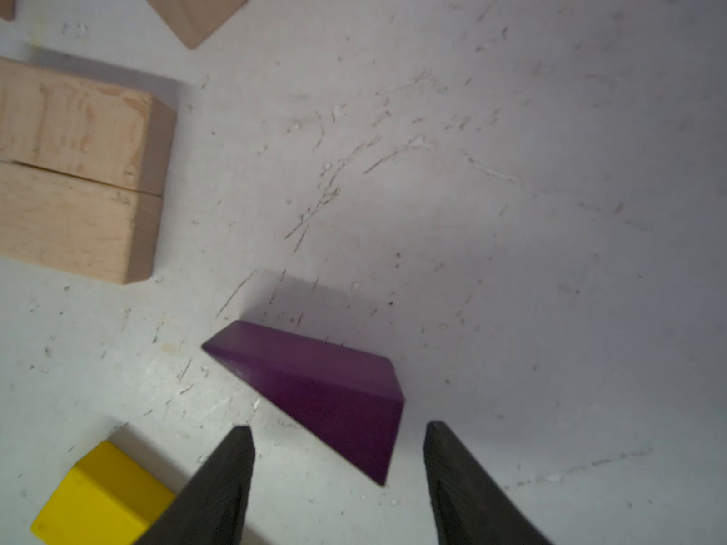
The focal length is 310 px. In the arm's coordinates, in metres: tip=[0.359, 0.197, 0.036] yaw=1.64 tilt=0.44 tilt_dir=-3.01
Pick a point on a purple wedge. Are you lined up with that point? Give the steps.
Purple wedge: at (320, 391)
Spot straight below the gripper: (338, 442)
Error right in the image ~ -0.005 m
Error up in the image ~ 0.019 m
Image right, in the arm's axes = (cos(yaw), sin(yaw)) = (cos(1.64), sin(1.64)) = (-0.069, 0.998)
Image up, in the arm's axes = (-sin(yaw), cos(yaw)) = (-0.998, -0.069)
Move = error right * image right + error up * image up = -0.005 * (-0.069, 0.998) + 0.019 * (-0.998, -0.069) = (-0.019, -0.006) m
Goal = tip + move = (0.359, 0.197) + (-0.019, -0.006) = (0.340, 0.191) m
Distance to move = sqrt((-0.019)**2 + (-0.006)**2) = 0.01992 m
Lined up (within 0.02 m)? 0.01992 < 0.02, so yes
